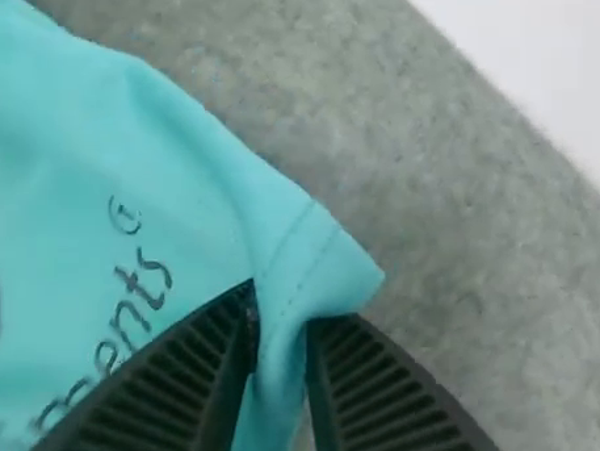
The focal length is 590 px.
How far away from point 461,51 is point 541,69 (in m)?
0.041

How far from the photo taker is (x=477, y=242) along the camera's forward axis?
26.8 cm

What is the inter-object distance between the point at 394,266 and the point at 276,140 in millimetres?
73

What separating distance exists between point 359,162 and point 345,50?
5.2cm

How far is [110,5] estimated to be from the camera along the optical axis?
232mm

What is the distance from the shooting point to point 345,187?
0.823 ft

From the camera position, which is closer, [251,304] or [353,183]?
[251,304]

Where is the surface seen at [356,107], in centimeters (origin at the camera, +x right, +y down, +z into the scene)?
(2.5, -5.2, 26.0)

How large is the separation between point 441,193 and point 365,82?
0.199 ft

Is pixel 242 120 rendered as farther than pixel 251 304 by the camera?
Yes

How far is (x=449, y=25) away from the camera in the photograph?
288 mm

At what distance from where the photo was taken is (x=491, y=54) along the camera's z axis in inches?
11.50

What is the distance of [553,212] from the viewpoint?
286 millimetres

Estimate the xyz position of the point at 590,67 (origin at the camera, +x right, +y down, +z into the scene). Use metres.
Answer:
(0.137, -0.075, 0.278)

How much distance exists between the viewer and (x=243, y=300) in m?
0.125

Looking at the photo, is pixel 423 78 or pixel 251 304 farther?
pixel 423 78

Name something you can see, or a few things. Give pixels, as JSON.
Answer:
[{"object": "teal shirt", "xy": [87, 208]}]

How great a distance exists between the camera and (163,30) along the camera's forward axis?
0.778 feet
